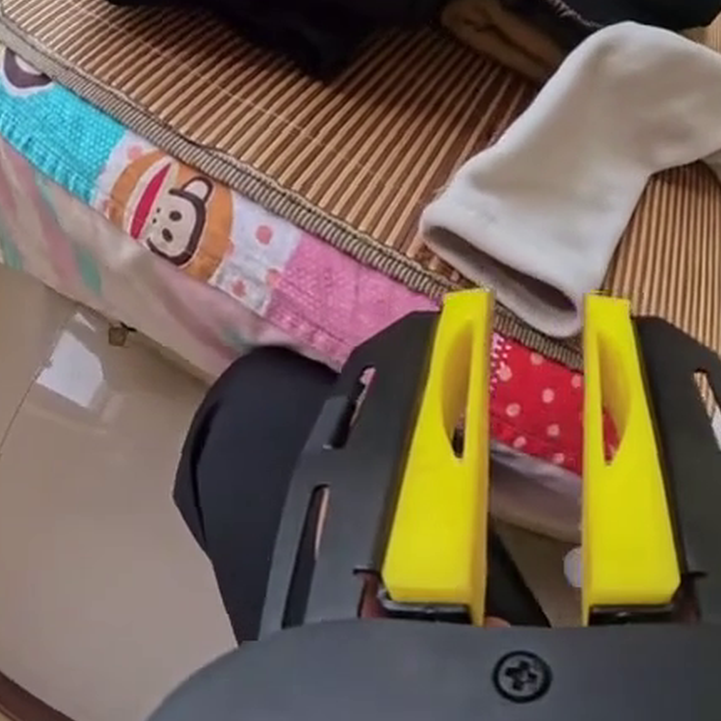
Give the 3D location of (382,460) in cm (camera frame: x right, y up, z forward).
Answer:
(0.3, -1.8, 8.5)

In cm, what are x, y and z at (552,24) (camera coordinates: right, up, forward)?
(11.9, 24.1, 26.3)

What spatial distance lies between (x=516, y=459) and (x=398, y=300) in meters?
0.119

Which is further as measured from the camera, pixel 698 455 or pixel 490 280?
pixel 490 280

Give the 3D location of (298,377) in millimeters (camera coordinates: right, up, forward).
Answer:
(-34, -9, 261)

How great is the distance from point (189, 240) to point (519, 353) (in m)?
0.182

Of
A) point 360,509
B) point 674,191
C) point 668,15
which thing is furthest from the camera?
point 674,191

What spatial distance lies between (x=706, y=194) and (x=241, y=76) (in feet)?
1.261

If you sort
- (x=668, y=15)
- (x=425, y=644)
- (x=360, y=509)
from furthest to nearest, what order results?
(x=668, y=15), (x=360, y=509), (x=425, y=644)

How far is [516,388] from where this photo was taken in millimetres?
245

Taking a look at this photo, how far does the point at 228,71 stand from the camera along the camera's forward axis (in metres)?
0.252

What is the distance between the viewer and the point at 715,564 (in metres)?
0.053

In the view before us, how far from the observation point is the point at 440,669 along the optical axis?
0.168 ft

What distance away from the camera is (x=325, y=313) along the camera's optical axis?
0.243 meters

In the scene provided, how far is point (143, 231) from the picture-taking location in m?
0.239

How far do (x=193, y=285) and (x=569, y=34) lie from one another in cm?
29.8

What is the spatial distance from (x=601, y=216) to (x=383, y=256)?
14.7cm

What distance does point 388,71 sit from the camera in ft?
0.918

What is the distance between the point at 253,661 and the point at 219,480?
7.81 inches

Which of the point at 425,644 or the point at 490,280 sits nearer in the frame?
the point at 425,644

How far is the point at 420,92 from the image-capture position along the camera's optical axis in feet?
0.927

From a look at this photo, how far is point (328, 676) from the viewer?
2.14 inches
